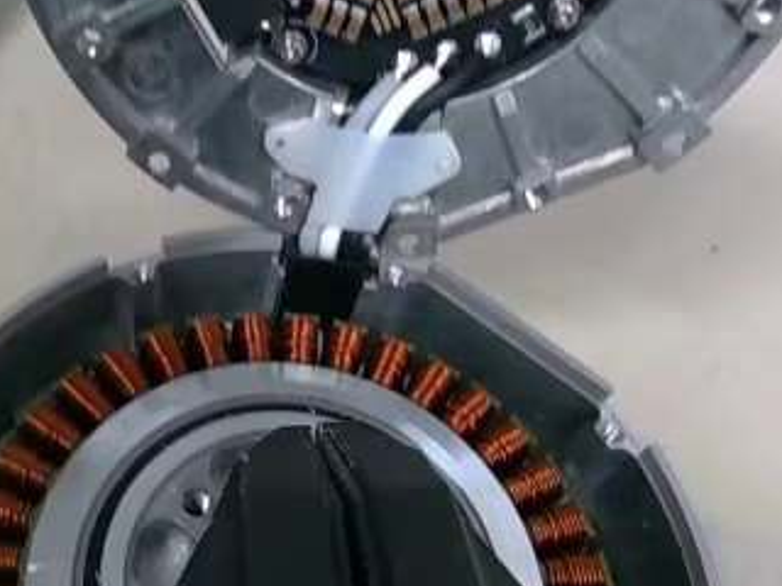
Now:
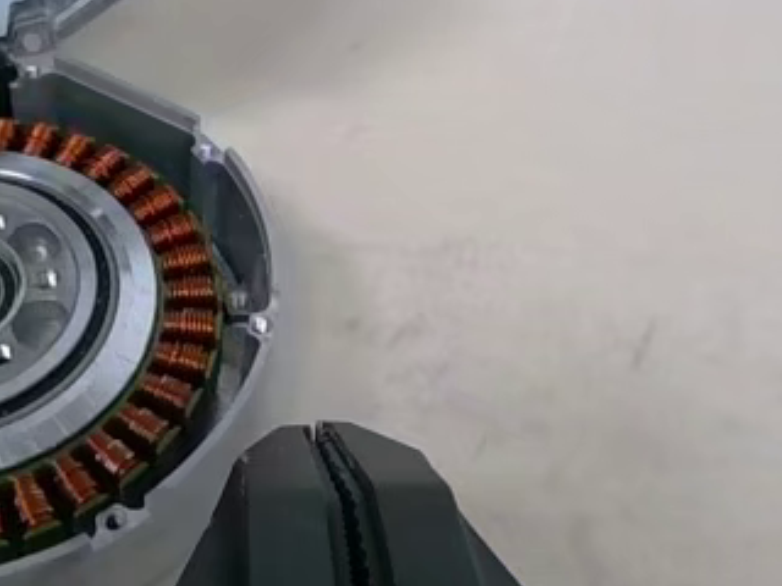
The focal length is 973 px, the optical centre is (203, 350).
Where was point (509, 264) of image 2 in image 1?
out of view
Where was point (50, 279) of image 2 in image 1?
hidden
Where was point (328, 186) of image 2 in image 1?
[684, 438]
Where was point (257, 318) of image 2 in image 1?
out of view
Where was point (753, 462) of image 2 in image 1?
out of view
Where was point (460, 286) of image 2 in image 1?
out of view
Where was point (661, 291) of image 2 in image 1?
out of view
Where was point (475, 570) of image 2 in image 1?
on the gripper
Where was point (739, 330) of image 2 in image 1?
out of view
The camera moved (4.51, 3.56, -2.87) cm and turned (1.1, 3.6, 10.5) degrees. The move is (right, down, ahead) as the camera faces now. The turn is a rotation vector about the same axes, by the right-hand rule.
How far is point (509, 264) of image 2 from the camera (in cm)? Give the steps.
Same point in image 1: out of view, so can't triangulate
Depth by eye ≈ 17.9 cm
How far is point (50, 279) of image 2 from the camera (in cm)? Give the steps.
Same point in image 1: hidden, so can't triangulate
Depth by eye ≈ 14.5 cm
